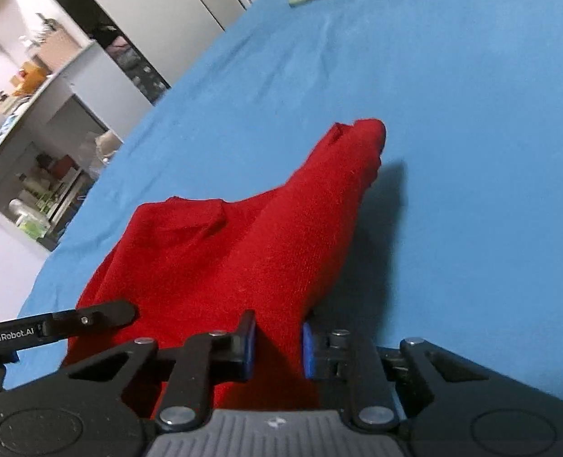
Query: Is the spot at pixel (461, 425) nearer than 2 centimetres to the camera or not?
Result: No
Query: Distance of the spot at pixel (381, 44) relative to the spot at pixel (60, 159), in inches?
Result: 44.9 inches
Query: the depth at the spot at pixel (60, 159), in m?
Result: 1.036 metres
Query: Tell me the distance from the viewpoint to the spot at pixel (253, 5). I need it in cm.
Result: 112.4 centimetres
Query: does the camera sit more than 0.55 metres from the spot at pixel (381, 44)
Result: No
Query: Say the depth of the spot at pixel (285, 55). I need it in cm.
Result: 57.9 centimetres
